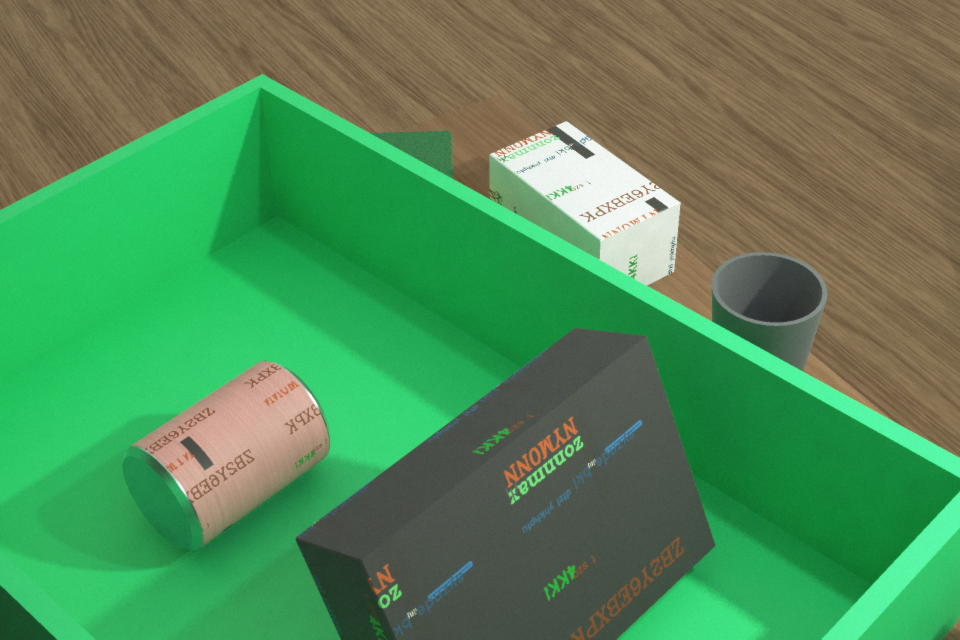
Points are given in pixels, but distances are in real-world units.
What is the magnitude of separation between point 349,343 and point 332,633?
251 millimetres

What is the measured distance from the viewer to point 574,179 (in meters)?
1.093

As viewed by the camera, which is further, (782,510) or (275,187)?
(275,187)

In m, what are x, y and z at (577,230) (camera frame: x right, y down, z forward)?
(0.069, -0.063, 1.059)

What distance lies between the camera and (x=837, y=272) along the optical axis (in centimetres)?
247.9

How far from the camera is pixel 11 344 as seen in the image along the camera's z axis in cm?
102.6

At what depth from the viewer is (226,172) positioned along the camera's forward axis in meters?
1.106

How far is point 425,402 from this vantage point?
100.9 centimetres

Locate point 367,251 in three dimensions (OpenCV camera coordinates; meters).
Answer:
(-0.083, -0.050, 1.101)

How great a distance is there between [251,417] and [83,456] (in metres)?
0.146

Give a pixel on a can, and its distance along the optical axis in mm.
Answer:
(226, 454), 885 mm

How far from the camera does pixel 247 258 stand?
3.703 feet

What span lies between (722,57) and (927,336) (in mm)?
867

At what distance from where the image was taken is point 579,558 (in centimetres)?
80.7

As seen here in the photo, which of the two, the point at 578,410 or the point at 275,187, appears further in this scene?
the point at 275,187

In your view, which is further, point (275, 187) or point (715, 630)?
point (275, 187)

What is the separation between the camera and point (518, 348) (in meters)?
1.025

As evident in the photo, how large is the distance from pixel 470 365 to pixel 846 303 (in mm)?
1508
